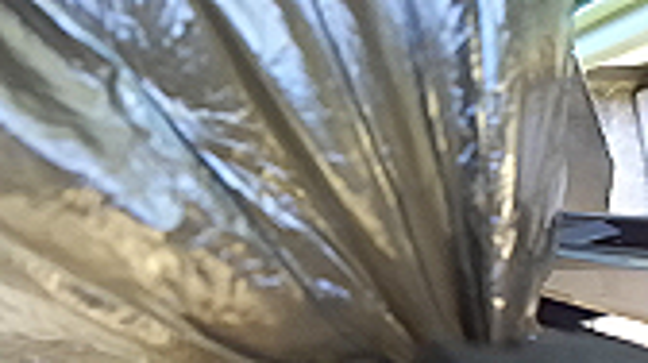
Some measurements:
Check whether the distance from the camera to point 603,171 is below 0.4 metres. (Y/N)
N
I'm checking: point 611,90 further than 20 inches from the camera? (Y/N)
Y
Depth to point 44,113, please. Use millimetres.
about 83 millimetres
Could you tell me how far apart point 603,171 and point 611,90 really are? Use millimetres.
about 764 millimetres
